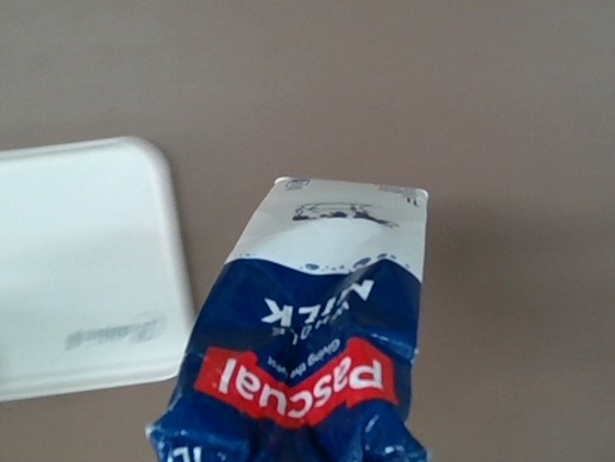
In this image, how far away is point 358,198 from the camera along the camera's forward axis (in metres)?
0.23

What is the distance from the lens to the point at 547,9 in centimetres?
47.4

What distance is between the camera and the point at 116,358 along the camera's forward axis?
0.53 meters

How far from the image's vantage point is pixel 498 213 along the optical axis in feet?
1.66

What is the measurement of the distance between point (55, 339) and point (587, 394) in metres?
0.51

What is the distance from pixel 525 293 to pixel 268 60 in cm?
30.9

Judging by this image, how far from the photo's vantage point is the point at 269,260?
0.18 metres

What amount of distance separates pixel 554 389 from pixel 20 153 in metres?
0.53

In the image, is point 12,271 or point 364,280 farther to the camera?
point 12,271

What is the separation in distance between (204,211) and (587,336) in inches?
14.72

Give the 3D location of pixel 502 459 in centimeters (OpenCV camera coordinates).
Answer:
(19.4, 22.7, 55.1)

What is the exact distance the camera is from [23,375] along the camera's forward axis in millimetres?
541

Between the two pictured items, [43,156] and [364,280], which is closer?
[364,280]

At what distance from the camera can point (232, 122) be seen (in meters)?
0.50

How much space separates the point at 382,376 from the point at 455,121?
40.4cm

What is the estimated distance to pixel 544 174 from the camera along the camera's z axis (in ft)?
1.64

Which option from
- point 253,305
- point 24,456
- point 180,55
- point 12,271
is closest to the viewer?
point 253,305

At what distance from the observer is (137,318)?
1.727 feet

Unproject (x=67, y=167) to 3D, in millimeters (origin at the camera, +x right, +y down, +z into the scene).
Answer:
(-204, -54, 504)

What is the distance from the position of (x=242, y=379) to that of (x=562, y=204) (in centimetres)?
45.1

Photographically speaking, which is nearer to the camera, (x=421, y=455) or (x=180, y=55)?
(x=421, y=455)

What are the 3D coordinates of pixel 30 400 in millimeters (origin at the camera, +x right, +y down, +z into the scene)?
(-260, 159, 546)

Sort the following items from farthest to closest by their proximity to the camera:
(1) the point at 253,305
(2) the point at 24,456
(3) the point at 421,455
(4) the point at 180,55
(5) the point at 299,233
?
(2) the point at 24,456, (4) the point at 180,55, (5) the point at 299,233, (1) the point at 253,305, (3) the point at 421,455
